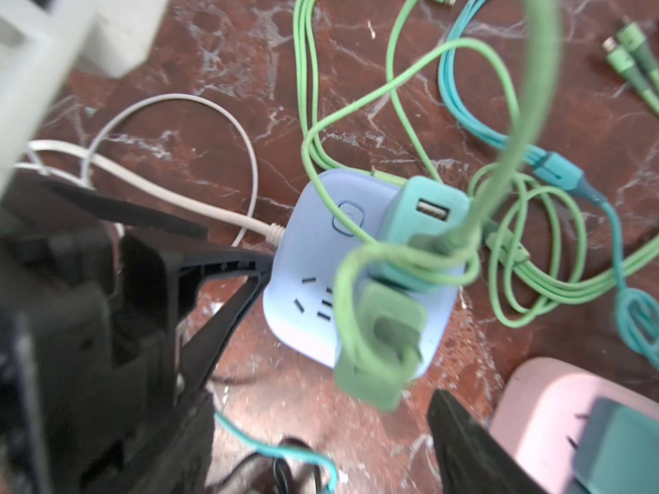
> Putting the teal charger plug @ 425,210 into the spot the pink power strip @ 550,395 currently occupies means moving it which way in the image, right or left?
right
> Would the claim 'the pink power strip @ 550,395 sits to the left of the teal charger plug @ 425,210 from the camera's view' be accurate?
no
